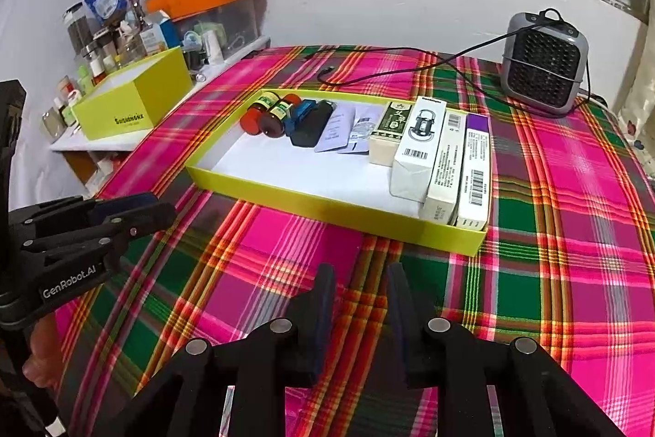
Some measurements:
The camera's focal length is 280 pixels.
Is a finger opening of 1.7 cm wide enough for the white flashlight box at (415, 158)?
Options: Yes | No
No
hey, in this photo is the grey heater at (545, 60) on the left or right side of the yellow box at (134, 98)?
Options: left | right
right
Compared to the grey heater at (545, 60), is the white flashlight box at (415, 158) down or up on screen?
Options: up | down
down
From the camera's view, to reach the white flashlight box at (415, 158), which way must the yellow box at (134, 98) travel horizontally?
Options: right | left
right
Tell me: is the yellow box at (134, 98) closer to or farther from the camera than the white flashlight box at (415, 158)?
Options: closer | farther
farther
